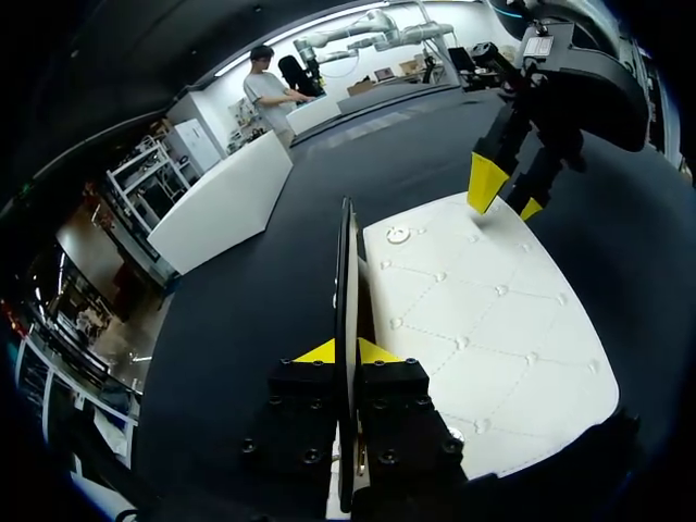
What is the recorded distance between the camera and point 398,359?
0.091 meters

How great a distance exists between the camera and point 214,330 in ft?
0.961

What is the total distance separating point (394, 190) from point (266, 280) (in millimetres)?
238

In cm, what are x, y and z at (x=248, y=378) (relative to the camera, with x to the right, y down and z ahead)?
(-10.8, 13.0, 21.0)

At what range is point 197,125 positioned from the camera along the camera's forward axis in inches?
141.46

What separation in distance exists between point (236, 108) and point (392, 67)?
365.0cm

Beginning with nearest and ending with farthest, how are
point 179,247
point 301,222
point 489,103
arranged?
point 301,222 → point 179,247 → point 489,103

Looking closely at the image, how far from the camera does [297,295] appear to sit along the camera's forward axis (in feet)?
0.893

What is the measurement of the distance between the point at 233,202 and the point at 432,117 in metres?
0.594

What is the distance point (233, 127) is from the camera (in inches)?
173.19

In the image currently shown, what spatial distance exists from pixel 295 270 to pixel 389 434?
0.894 ft

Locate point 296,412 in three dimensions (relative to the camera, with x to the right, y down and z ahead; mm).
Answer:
(-18, 53, 65)

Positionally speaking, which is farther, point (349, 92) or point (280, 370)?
point (349, 92)

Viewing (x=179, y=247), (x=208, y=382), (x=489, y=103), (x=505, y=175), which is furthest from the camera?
(x=489, y=103)

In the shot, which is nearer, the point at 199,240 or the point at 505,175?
the point at 505,175

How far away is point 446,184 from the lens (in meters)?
0.304

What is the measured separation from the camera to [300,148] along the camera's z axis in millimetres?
933

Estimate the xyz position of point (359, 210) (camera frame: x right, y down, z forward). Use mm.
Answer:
(18, -75, 347)

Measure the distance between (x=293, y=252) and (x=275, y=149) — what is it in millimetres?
440

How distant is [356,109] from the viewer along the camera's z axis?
118.5 centimetres

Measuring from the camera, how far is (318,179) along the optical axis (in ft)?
1.713

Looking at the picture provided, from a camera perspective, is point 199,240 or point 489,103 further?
point 489,103

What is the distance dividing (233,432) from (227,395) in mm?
48
